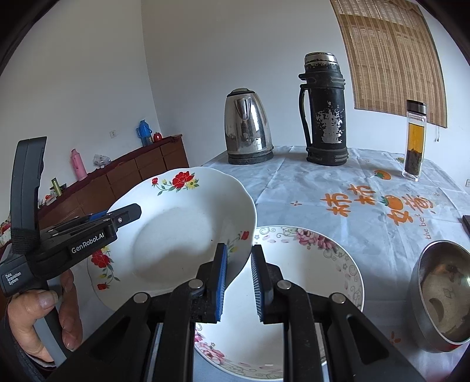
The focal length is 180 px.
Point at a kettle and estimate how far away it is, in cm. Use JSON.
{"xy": [248, 142], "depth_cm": 55.5}
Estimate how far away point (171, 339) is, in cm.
4.4
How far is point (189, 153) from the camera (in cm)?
247.3
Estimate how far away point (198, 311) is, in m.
0.065
